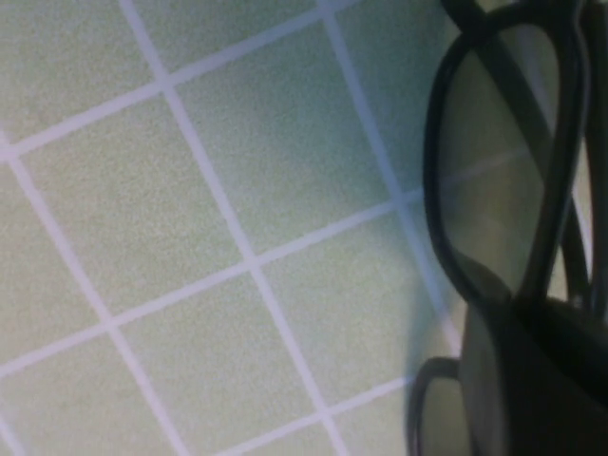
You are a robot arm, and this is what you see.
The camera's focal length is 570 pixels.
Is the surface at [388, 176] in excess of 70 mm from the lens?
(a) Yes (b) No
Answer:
a
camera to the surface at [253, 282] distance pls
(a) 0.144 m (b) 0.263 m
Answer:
a
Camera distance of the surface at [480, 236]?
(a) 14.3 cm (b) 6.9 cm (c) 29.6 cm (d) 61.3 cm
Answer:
a
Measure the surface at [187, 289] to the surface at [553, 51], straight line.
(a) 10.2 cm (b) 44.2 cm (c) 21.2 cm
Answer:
a
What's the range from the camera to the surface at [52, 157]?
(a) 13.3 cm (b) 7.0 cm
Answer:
a
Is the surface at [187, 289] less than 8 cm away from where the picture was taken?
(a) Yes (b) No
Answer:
b
